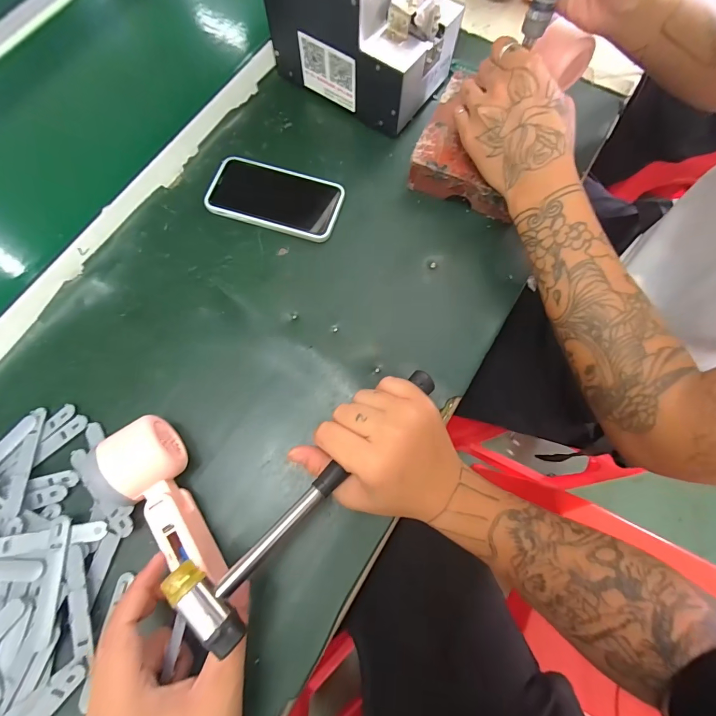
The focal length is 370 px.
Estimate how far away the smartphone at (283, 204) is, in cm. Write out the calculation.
Edges: (210, 183), (337, 219)
Actual span across the line of sight ≈ 14.7 cm
Span in the image = √((337 - 210)² + (219 - 183)²) = 132 px
Depth = focal length × actual span / span in the image = 370 × 14.7 / 132 = 41.2 cm
